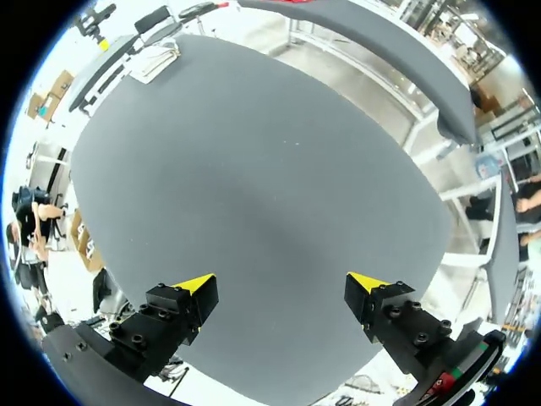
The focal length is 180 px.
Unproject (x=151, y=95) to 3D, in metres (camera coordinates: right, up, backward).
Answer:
(-0.362, 0.323, -0.325)

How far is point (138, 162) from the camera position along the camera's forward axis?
0.987 ft

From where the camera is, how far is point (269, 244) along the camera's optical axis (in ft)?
0.968

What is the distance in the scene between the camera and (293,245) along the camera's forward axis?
297mm

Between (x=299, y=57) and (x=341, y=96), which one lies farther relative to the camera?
(x=299, y=57)

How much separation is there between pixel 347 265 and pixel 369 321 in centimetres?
23.4

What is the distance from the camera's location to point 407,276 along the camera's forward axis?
29.9 cm

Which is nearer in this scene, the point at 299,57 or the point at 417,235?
the point at 417,235

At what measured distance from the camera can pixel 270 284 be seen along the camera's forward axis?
0.940ft

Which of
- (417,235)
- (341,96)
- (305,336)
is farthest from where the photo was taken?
(341,96)

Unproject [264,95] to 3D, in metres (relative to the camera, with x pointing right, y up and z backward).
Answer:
(-0.036, 0.251, -0.332)

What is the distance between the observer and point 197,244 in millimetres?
288

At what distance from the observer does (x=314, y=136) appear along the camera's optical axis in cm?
32.4

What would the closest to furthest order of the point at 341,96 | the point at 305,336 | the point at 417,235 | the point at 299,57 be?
the point at 305,336, the point at 417,235, the point at 341,96, the point at 299,57

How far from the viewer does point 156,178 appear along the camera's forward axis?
29.9 cm

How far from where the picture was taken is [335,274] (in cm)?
29.4

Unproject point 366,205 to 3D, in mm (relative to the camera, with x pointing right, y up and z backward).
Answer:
(163, 8, -312)

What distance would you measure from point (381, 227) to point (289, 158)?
0.222 meters

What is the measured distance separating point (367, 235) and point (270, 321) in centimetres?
23.8

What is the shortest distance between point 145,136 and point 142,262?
286 millimetres

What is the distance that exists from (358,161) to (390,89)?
4.797ft

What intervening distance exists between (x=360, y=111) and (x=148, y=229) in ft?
1.728

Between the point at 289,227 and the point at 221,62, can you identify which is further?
the point at 221,62
